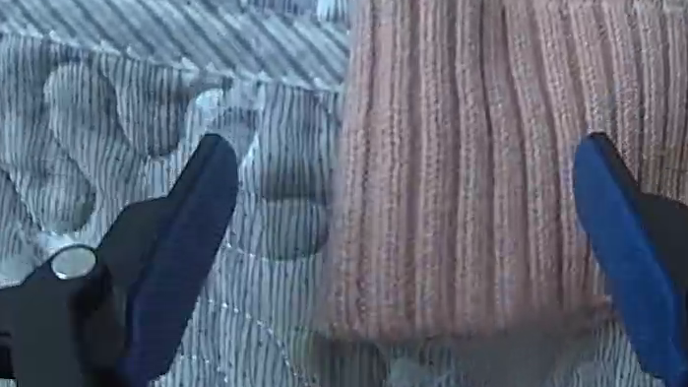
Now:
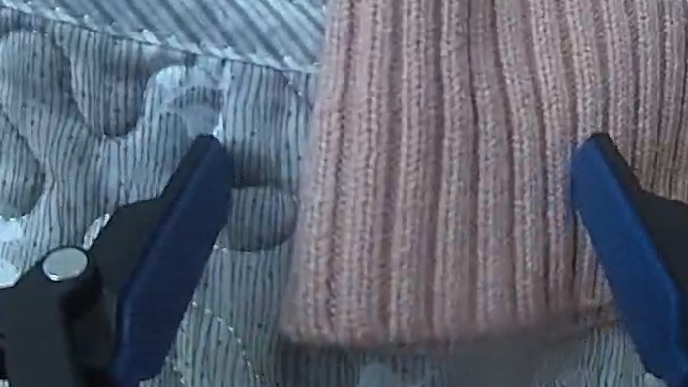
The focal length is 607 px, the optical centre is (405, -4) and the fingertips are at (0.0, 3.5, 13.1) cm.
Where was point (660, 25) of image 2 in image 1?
[663, 36]
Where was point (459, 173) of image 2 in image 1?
[475, 180]
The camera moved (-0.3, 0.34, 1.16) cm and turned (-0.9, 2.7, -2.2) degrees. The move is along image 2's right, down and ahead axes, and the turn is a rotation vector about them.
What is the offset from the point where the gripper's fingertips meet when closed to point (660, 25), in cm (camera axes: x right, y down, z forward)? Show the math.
Same point in image 1: (663, 36)
Lens distortion: noticeable, but triangulation still works here
With the camera's turn undone = (663, 36) rotated by (0.9, -2.7, 2.2) degrees = (628, 35)
Parallax in x = 628 - 660 = -32 px
Pixels from centre = 628 - 405 = 223 px
Depth = (focal length · move right - pixels from centre · move ahead) / parallax = (607 · (-0.3) - 223 · 1.16) / (-32) = (-182.1 - 258.68) / (-32) = -440.78 / (-32) = 13.8 cm
Right of the camera ≈ 6.2 cm
Down from the camera ≈ 0.7 cm
Offset = (right, down, depth) - fingertips = (6.2, 0.7, 13.8) - (0.0, 3.5, 13.1) = (6.2, -2.8, 0.7) cm
Between the fingers? no
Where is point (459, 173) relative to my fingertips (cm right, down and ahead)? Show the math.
Same point in image 1: (475, 180)
Lens distortion: small
With the camera's turn undone = (475, 180) rotated by (0.9, -2.7, 2.2) degrees = (439, 171)
Parallax in x = 439 - 459 = -20 px
Pixels from centre = 439 - 405 = 34 px
Depth = (focal length · move right - pixels from centre · move ahead) / parallax = (607 · (-0.3) - 34 · 1.16) / (-20) = (-182.1 - 39.44) / (-20) = -221.54 / (-20) = 11.1 cm
Right of the camera = (x - centre x) · depth / focal length = (459 - 405) · 11.1 / 607 = 1.0 cm
Down from the camera = (y - centre y) · depth / focal length = (173 - (-4)) · 11.1 / 607 = 3.2 cm
Offset = (right, down, depth) - fingertips = (1.0, 3.2, 11.1) - (0.0, 3.5, 13.1) = (1.0, -0.3, -2.0) cm
Between the fingers? yes
